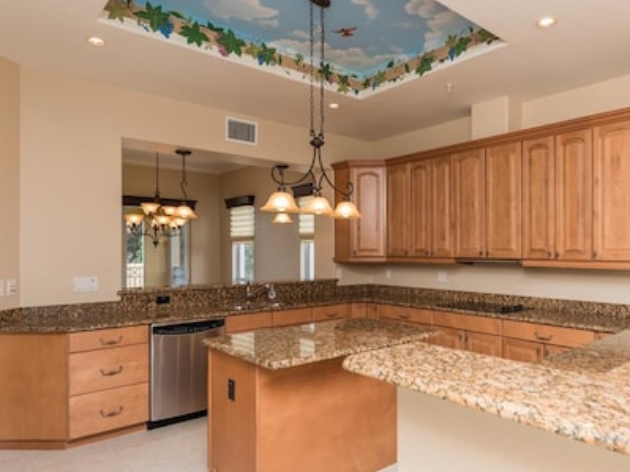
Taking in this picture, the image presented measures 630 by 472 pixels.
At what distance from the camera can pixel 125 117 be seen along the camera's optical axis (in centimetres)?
412

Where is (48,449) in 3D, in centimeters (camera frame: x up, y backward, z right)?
(-150, -337, -183)

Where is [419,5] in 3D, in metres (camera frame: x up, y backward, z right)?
(1.53, -2.90, 0.70)

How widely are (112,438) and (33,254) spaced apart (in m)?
1.52

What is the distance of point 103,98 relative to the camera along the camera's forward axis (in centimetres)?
404

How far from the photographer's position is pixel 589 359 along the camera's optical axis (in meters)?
1.63

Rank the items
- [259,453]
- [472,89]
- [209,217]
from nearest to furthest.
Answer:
1. [259,453]
2. [472,89]
3. [209,217]

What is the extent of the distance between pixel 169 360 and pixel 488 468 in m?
3.02

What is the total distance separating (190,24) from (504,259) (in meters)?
3.03

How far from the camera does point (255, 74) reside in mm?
3629

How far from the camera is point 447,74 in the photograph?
3.42 meters

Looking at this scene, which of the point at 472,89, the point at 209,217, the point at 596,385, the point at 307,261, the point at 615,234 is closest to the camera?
the point at 596,385

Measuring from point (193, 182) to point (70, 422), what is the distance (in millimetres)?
5624

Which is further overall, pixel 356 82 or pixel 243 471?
pixel 356 82

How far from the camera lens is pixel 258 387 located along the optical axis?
2.22 metres

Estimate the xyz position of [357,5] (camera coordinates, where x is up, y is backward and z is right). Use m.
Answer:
(1.52, -2.96, 0.30)

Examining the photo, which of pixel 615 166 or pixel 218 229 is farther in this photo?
pixel 218 229

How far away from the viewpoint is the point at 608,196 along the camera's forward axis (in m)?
2.95

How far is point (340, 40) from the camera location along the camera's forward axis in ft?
11.4

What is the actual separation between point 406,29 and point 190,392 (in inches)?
131

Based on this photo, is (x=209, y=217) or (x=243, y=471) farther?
(x=209, y=217)

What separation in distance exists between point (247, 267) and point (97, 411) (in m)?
4.75

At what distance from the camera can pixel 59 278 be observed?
383 cm
